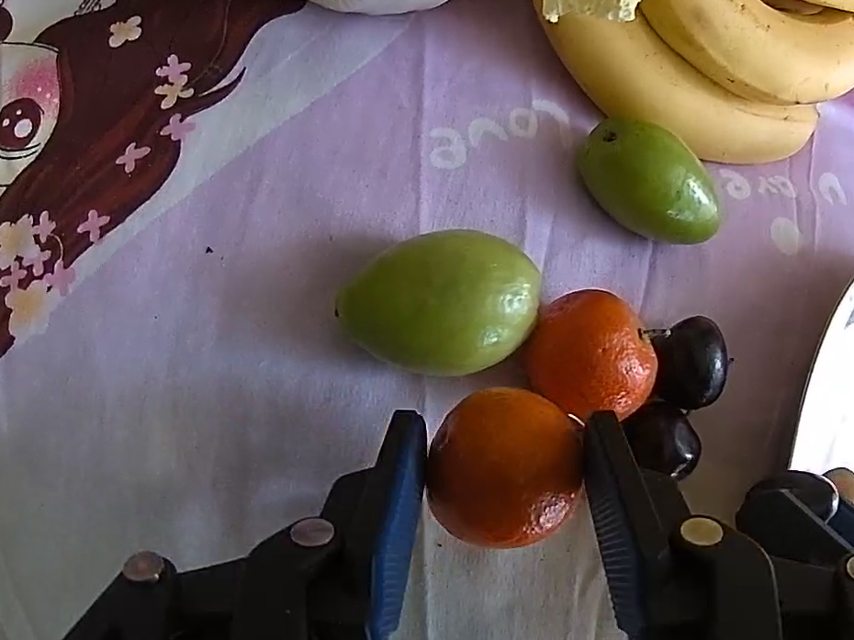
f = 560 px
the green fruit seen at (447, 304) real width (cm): 3.7
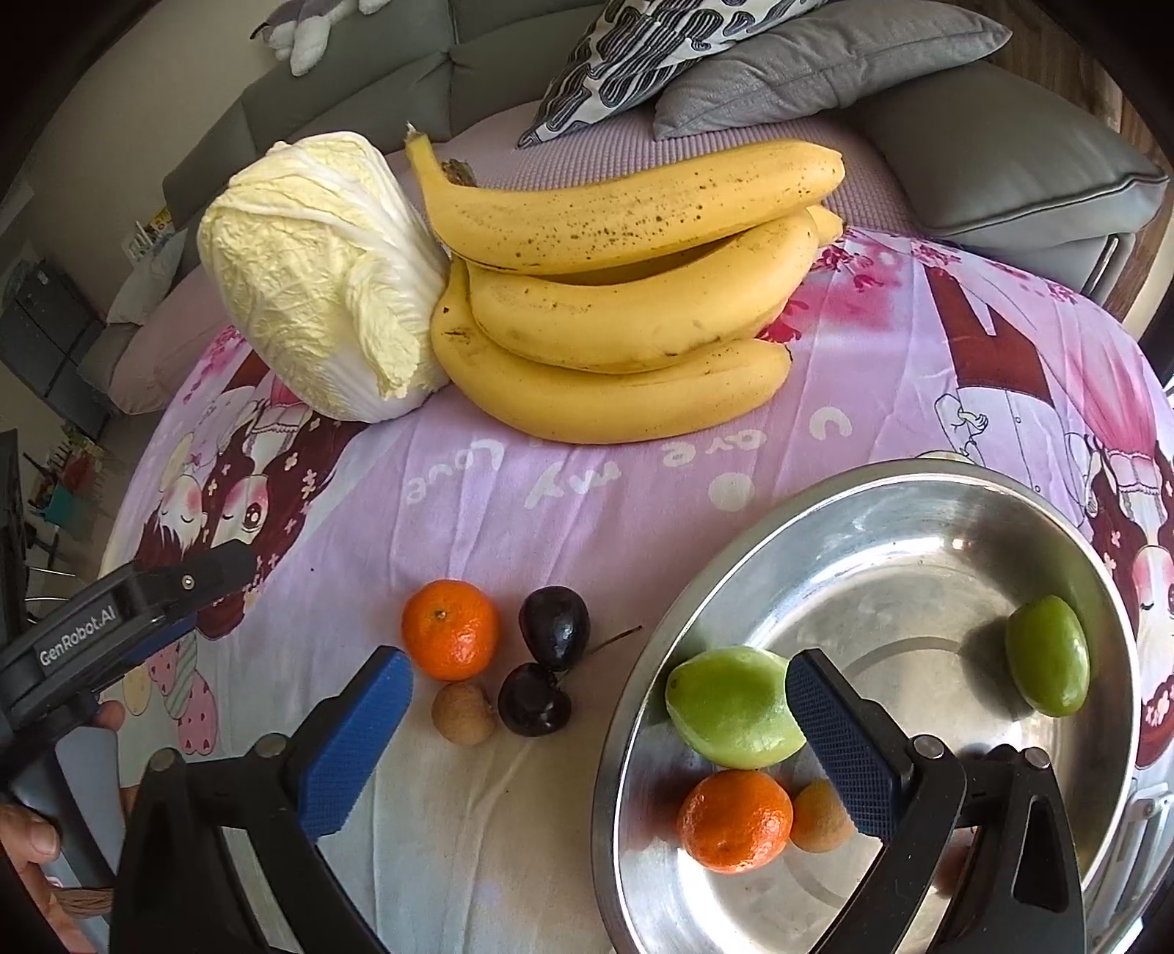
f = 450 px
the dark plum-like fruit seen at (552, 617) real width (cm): 2.5
